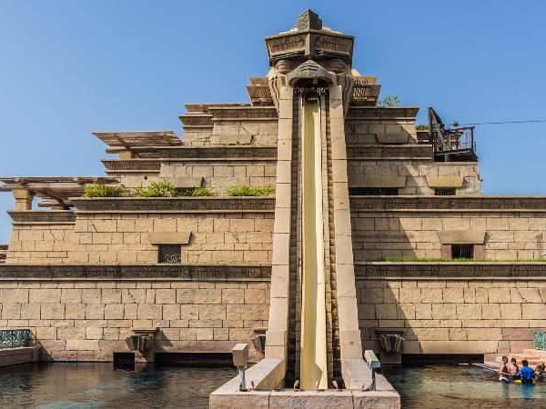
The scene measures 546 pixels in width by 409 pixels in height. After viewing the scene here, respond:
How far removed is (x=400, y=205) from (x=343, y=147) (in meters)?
3.74

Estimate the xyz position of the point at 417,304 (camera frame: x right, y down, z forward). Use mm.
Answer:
(5727, 3958, 24685)

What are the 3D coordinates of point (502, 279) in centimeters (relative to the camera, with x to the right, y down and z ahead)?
(919, 301, 2469)

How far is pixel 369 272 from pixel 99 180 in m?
17.4

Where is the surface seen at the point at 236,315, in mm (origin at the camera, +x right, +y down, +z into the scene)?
(-1454, 4417, 25029)

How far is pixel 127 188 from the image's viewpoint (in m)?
33.2

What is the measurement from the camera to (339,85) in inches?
1210

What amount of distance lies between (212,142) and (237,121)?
184 centimetres

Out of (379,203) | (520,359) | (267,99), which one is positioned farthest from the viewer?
(267,99)

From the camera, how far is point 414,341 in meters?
24.3

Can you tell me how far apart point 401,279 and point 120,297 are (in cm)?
1132

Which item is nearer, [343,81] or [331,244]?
[331,244]

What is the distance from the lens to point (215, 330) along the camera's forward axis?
81.5ft

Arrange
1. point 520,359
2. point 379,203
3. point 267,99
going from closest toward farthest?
1. point 520,359
2. point 379,203
3. point 267,99

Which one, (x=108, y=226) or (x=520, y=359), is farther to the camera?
(x=108, y=226)

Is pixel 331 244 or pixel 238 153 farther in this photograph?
pixel 238 153

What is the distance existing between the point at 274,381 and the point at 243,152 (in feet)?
56.5

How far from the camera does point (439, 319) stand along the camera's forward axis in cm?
2448

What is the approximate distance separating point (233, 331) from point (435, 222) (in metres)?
10.3

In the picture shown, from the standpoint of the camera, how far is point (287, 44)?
3489 centimetres

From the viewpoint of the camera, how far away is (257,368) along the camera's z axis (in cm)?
1645

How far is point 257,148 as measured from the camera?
32.0 metres

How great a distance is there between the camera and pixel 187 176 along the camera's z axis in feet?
105
